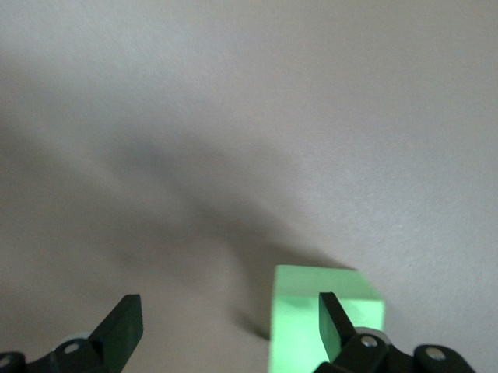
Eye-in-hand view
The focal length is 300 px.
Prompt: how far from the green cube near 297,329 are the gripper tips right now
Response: 0.040 m

